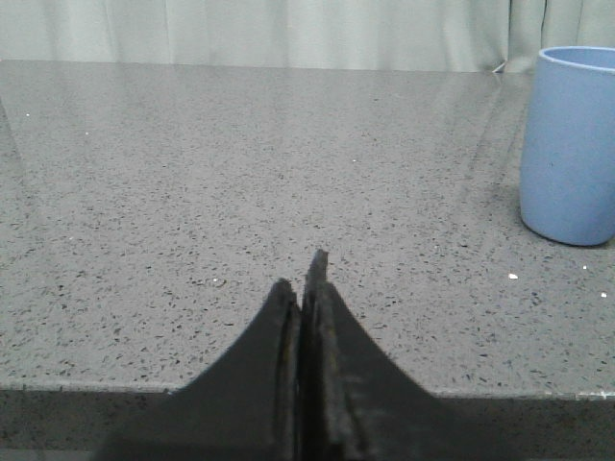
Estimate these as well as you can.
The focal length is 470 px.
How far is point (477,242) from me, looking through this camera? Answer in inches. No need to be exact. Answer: 11 in
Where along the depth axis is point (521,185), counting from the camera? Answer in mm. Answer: 302 mm
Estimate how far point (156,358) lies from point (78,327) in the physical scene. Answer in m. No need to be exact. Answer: 0.04 m
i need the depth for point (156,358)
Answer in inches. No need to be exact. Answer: 8 in
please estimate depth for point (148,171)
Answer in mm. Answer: 373 mm
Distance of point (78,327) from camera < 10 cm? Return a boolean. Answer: False
